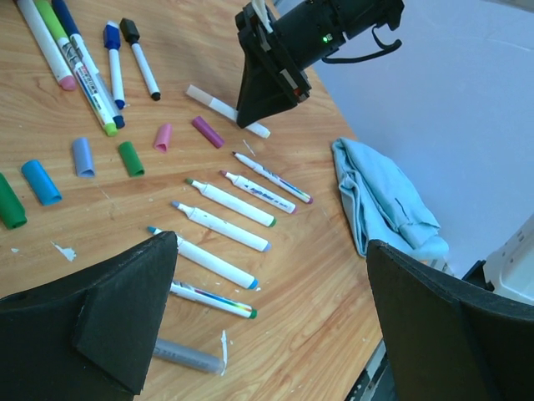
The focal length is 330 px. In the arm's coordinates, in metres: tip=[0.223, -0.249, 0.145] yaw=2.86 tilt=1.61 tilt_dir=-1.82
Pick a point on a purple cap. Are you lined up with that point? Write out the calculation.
Purple cap: at (203, 127)
Spot straight below the gripper: (144, 328)
Error right in the image ≈ -0.005 m, ignoring height (the point only appears right of the landing spot because of the viewpoint)
Error up in the image ≈ 0.220 m
Image right, in the arm's axes = (cos(yaw), sin(yaw)) = (cos(2.86), sin(2.86)) = (-0.961, 0.278)
Image up, in the arm's axes = (-sin(yaw), cos(yaw)) = (-0.278, -0.961)
Move = error right · image right + error up · image up = -0.005 · (-0.961, 0.278) + 0.220 · (-0.278, -0.961) = (-0.056, -0.213) m
Goal = tip + move = (0.223, -0.249) + (-0.056, -0.213) = (0.167, -0.462) m
Distance to move = √((-0.056)² + (-0.213)²) = 0.220 m
Lined up (within 0.02 m)? 0.220 ≥ 0.02, so no
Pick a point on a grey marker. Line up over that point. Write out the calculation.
Grey marker: at (171, 351)
Spot straight below the gripper: (144, 328)
Error right in the image ≈ 0.019 m
Error up in the image ≈ -0.012 m
Image right, in the arm's axes = (cos(yaw), sin(yaw)) = (cos(2.86), sin(2.86)) = (-0.961, 0.278)
Image up, in the arm's axes = (-sin(yaw), cos(yaw)) = (-0.278, -0.961)
Move = error right · image right + error up · image up = 0.019 · (-0.961, 0.278) + (-0.012) · (-0.278, -0.961) = (-0.015, 0.017) m
Goal = tip + move = (0.223, -0.249) + (-0.015, 0.017) = (0.208, -0.232) m
Distance to move = √((-0.015)² + 0.017²) = 0.023 m
Lined up already (within 0.02 m)? 0.023 ≥ 0.02, so no
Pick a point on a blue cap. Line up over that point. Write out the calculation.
Blue cap: at (48, 195)
Spot straight below the gripper: (144, 328)
Error right in the image ≈ -0.093 m
Error up in the image ≈ 0.060 m
Image right, in the arm's axes = (cos(yaw), sin(yaw)) = (cos(2.86), sin(2.86)) = (-0.961, 0.278)
Image up, in the arm's axes = (-sin(yaw), cos(yaw)) = (-0.278, -0.961)
Move = error right · image right + error up · image up = -0.093 · (-0.961, 0.278) + 0.060 · (-0.278, -0.961) = (0.073, -0.084) m
Goal = tip + move = (0.223, -0.249) + (0.073, -0.084) = (0.296, -0.333) m
Distance to move = √(0.073² + (-0.084)²) = 0.111 m
Lined up already (within 0.02 m)? 0.111 ≥ 0.02, so no
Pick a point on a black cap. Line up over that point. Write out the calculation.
Black cap: at (128, 28)
Spot straight below the gripper: (144, 328)
Error right in the image ≈ -0.119 m
Error up in the image ≈ 0.287 m
Image right, in the arm's axes = (cos(yaw), sin(yaw)) = (cos(2.86), sin(2.86)) = (-0.961, 0.278)
Image up, in the arm's axes = (-sin(yaw), cos(yaw)) = (-0.278, -0.961)
Move = error right · image right + error up · image up = -0.119 · (-0.961, 0.278) + 0.287 · (-0.278, -0.961) = (0.035, -0.309) m
Goal = tip + move = (0.223, -0.249) + (0.035, -0.309) = (0.258, -0.558) m
Distance to move = √(0.035² + (-0.309)²) = 0.311 m
Lined up already (within 0.02 m)? 0.311 ≥ 0.02, so no
